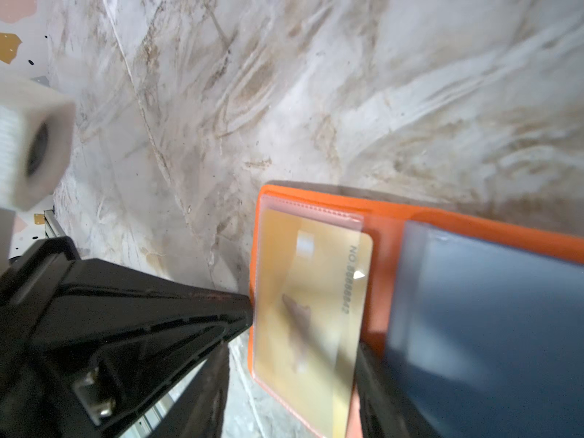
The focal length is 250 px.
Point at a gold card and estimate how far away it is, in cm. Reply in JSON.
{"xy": [312, 266], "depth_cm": 10.1}
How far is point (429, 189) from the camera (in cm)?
7.9
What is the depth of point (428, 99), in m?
0.078
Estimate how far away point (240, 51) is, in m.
0.125
